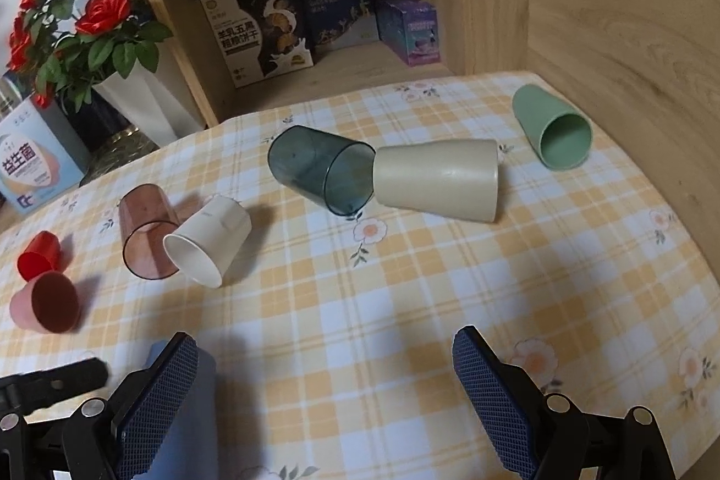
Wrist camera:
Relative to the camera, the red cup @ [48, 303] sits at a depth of 29.2 centimeters.
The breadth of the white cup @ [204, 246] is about 5.4 centimeters.
